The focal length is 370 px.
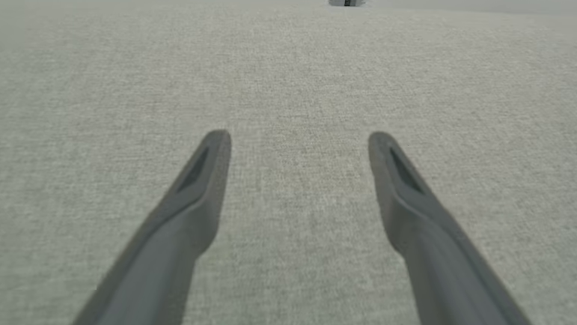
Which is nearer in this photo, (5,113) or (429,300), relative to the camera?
(429,300)

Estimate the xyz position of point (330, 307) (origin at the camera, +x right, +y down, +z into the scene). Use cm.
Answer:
(1.4, 4.8, 12.7)

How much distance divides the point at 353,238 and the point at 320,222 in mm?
14

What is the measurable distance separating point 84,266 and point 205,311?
4.6 cm

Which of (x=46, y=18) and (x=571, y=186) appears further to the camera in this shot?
(x=46, y=18)

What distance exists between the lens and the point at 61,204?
0.492 feet

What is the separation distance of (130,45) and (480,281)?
0.802ft

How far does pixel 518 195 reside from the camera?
15.9 centimetres

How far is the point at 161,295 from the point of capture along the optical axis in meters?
0.068

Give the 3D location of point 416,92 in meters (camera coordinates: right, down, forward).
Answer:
(0.076, -0.041, 0.208)

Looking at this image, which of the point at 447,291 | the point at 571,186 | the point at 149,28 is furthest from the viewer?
the point at 149,28

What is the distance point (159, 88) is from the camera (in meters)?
0.205

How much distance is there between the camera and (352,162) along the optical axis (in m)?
0.170

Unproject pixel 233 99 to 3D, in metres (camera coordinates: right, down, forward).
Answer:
(-0.029, -0.034, 0.198)

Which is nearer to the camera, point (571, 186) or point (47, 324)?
point (47, 324)

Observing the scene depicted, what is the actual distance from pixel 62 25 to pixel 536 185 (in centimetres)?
31.2

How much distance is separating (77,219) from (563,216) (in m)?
0.198

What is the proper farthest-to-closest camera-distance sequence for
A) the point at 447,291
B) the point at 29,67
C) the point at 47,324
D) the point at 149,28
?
the point at 149,28
the point at 29,67
the point at 47,324
the point at 447,291

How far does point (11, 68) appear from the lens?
0.215 metres

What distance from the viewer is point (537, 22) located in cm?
28.7

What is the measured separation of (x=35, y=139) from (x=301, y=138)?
12.2cm

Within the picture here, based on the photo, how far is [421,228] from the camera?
73 millimetres

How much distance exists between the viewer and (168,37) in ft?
0.817
